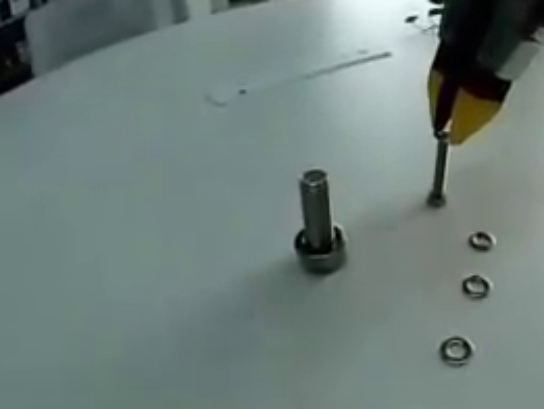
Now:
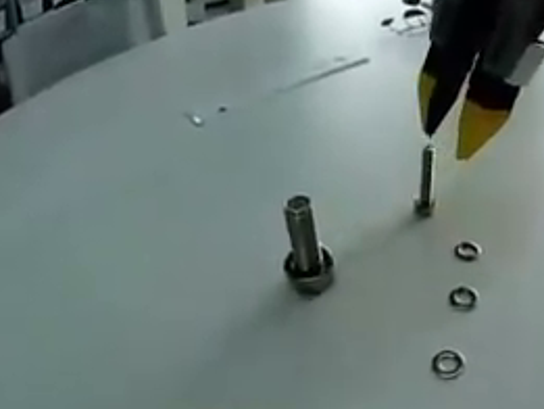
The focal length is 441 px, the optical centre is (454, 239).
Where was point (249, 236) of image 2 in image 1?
[261, 214]
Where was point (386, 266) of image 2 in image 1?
[398, 250]
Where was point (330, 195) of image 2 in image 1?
[346, 177]
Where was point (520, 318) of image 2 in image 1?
[531, 310]
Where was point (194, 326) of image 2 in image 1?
[199, 298]
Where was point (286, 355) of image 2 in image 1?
[290, 332]
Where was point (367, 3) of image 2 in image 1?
[392, 0]
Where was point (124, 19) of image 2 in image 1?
[147, 4]
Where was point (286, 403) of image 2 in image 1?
[287, 380]
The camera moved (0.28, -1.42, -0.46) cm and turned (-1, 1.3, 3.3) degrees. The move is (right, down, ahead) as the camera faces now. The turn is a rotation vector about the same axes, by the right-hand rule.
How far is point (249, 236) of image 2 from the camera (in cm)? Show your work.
Match in image 1: (261, 214)
Lens distortion: too large to triangulate
Depth ≈ 32.3 cm
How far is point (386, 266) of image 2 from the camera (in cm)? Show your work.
Match in image 1: (398, 250)
Lens distortion: small
Without the rotation = (398, 250) rotated by (1, -1.3, -3.3) degrees = (388, 246)
Shift in y = 246 − 266 = -20 px
Pixels from centre = 246 − 239 = 7 px
Depth = (focal length × move down − pixels from centre × move ahead) ÷ shift = (441 × (-1.42) − 7 × (-0.46)) ÷ (-20) = (-626.22 − (-3.22)) ÷ (-20) = -623 ÷ (-20) = 31.1 cm
